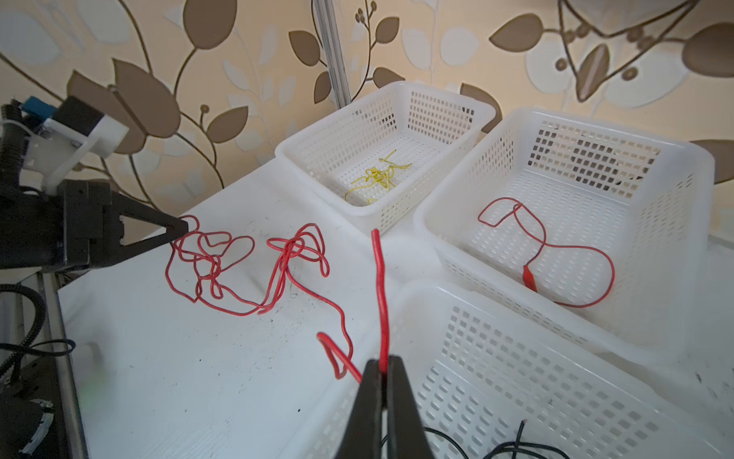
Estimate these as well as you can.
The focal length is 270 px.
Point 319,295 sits 0.411 meters from the camera.
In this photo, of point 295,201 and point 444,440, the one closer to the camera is point 444,440.
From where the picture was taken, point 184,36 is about 0.523 meters away.
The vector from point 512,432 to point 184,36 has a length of 0.768 meters.
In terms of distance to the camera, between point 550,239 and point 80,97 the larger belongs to point 80,97.
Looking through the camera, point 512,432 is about 0.265 meters away.
